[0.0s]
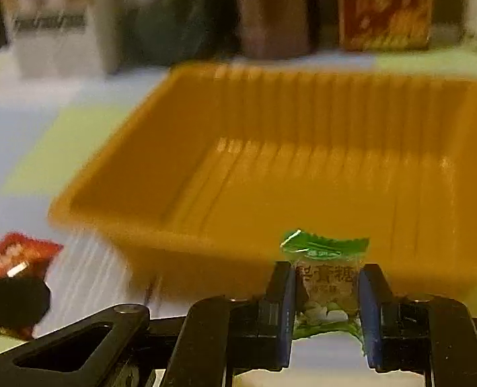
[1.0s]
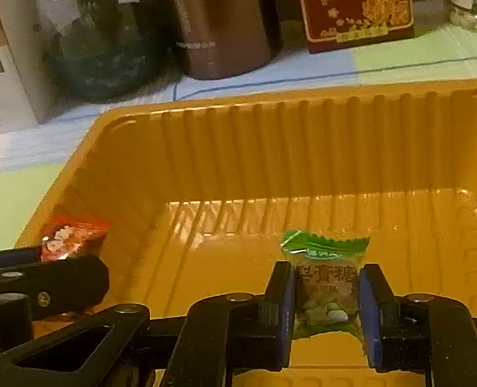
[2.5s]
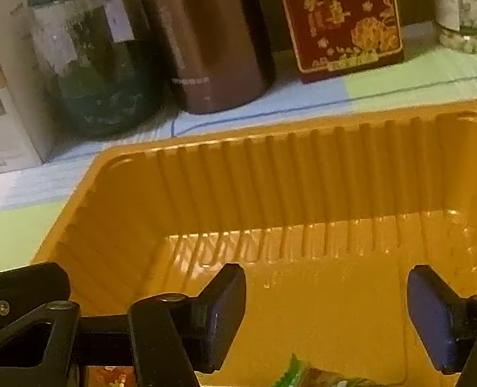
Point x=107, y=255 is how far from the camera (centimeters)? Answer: 31.6 cm
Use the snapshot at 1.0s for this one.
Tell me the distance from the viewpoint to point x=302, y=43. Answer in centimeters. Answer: 48.5 cm
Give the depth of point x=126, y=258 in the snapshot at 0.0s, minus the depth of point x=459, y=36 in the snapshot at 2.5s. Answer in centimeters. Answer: -13.0 cm
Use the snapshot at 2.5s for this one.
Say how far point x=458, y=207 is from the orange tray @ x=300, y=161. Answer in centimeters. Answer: 10.3 cm
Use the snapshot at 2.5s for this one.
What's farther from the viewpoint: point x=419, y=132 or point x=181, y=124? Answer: point x=181, y=124
